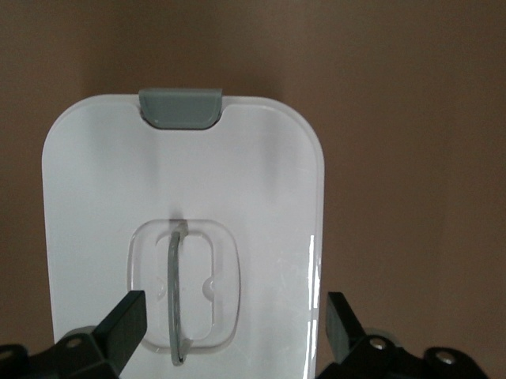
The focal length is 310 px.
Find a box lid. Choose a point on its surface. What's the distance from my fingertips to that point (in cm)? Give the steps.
Where the fingertips would meet: pixel (236, 308), depth ≈ 16.4 cm
Box lid: pixel (261, 198), depth ≈ 25.6 cm
Forward = object depth - fingertip depth = 25.6 - 16.4 = 9.2 cm
Right of the fingertips ≈ 1.5 cm
Down from the fingertips ≈ -5.8 cm
Total distance = √(forward² + right² + down²) = √(9.2² + 1.5² + (-5.8)²) = 11.0 cm
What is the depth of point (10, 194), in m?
0.398
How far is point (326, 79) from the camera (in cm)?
39.5
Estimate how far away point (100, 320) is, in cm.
27.3
